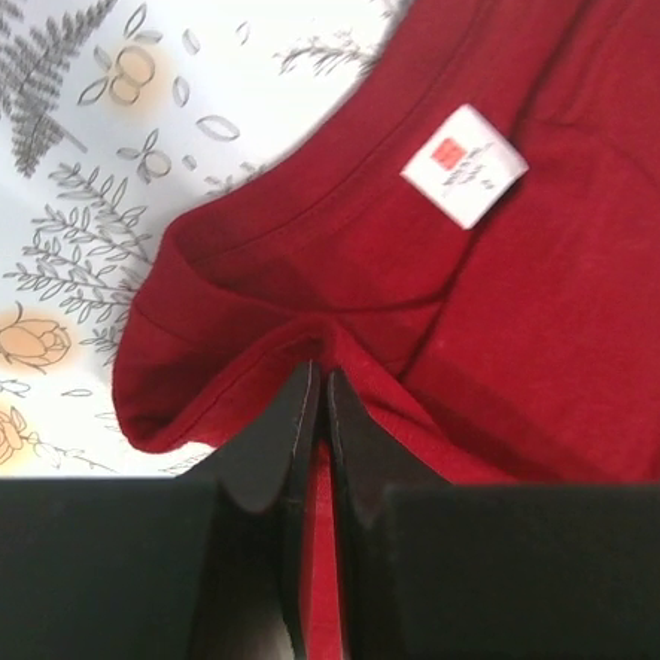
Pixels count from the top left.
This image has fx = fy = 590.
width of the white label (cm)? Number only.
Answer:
2.7
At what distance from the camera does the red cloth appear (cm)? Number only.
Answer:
21.6
